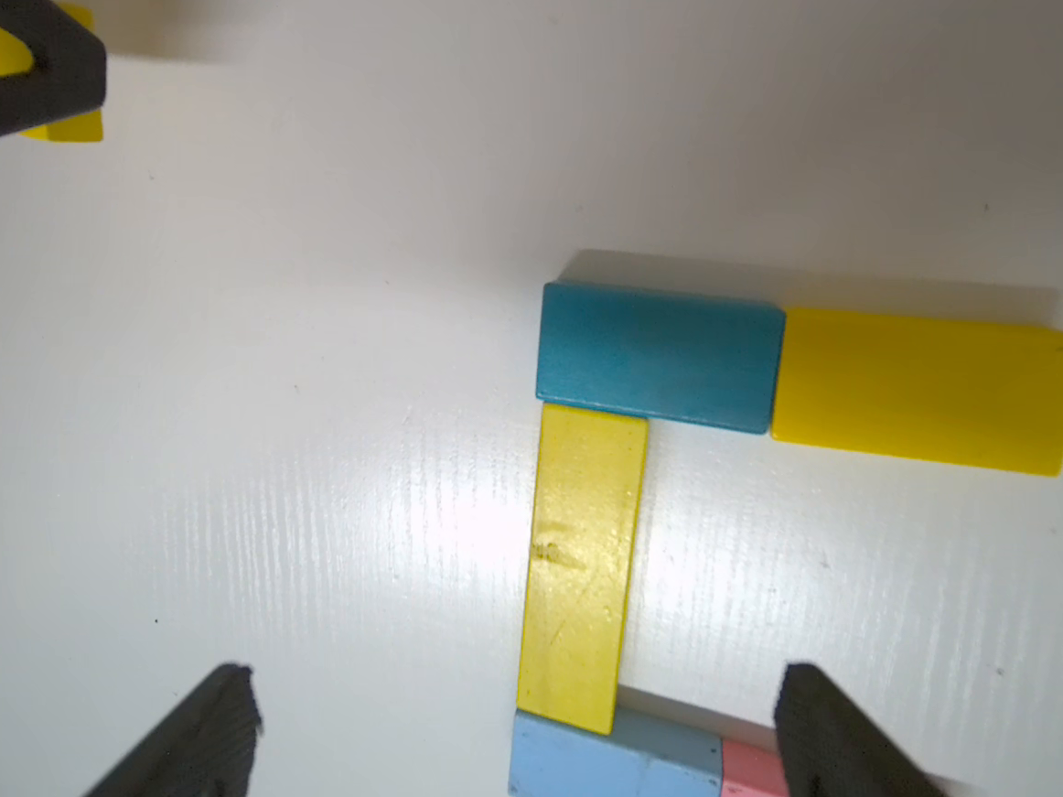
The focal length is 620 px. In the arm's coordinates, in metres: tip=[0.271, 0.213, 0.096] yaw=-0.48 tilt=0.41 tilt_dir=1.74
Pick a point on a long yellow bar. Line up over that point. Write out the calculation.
Long yellow bar: at (583, 570)
Going straight down, the gripper lands at: (578, 520)
Error right in the image ≈ 0.002 m
Error up in the image ≈ -0.014 m
Image right, in the arm's axes = (cos(yaw), sin(yaw)) = (cos(-0.48), sin(-0.48)) = (0.887, -0.462)
Image up, in the arm's axes = (-sin(yaw), cos(yaw)) = (0.462, 0.887)
Move = error right × image right + error up × image up = 0.002 × (0.887, -0.462) + (-0.014) × (0.462, 0.887) = (-0.005, -0.013) m
Goal = tip + move = (0.271, 0.213) + (-0.005, -0.013) = (0.266, 0.200) m
Length of the move = √((-0.005)² + (-0.013)²) = 0.014 m
Lined up before the move (within 0.02 m)? 0.014 < 0.02, so yes
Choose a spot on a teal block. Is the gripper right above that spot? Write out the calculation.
Teal block: at (659, 355)
Going straight down, the gripper lands at: (578, 520)
Error right in the image ≈ 0.020 m
Error up in the image ≈ 0.044 m
Image right, in the arm's axes = (cos(yaw), sin(yaw)) = (cos(-0.48), sin(-0.48)) = (0.887, -0.462)
Image up, in the arm's axes = (-sin(yaw), cos(yaw)) = (0.462, 0.887)
Move = error right × image right + error up × image up = 0.020 × (0.887, -0.462) + 0.044 × (0.462, 0.887) = (0.038, 0.030) m
Goal = tip + move = (0.271, 0.213) + (0.038, 0.030) = (0.309, 0.243) m
Length of the move = √(0.038² + 0.030²) = 0.048 m
Lined up (within 0.02 m)? 0.048 ≥ 0.02, so no
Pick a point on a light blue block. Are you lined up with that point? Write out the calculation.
Light blue block: at (621, 780)
Going straight down, the gripper lands at: (578, 520)
Error right in the image ≈ 0.014 m
Error up in the image ≈ -0.073 m
Image right, in the arm's axes = (cos(yaw), sin(yaw)) = (cos(-0.48), sin(-0.48)) = (0.887, -0.462)
Image up, in the arm's axes = (-sin(yaw), cos(yaw)) = (0.462, 0.887)
Move = error right × image right + error up × image up = 0.014 × (0.887, -0.462) + (-0.073) × (0.462, 0.887) = (-0.021, -0.071) m
Goal = tip + move = (0.271, 0.213) + (-0.021, -0.071) = (0.250, 0.142) m
Length of the move = √((-0.021)² + (-0.071)²) = 0.074 m
Lined up (within 0.02 m)? 0.074 ≥ 0.02, so no
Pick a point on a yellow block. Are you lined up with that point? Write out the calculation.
Yellow block: at (926, 389)
Going straight down, the gripper lands at: (578, 520)
Error right in the image ≈ 0.079 m
Error up in the image ≈ 0.039 m
Image right, in the arm's axes = (cos(yaw), sin(yaw)) = (cos(-0.48), sin(-0.48)) = (0.887, -0.462)
Image up, in the arm's axes = (-sin(yaw), cos(yaw)) = (0.462, 0.887)
Move = error right × image right + error up × image up = 0.079 × (0.887, -0.462) + 0.039 × (0.462, 0.887) = (0.088, -0.002) m
Goal = tip + move = (0.271, 0.213) + (0.088, -0.002) = (0.359, 0.211) m
Length of the move = √(0.088² + (-0.002)²) = 0.088 m
Lined up (within 0.02 m)? 0.088 ≥ 0.02, so no
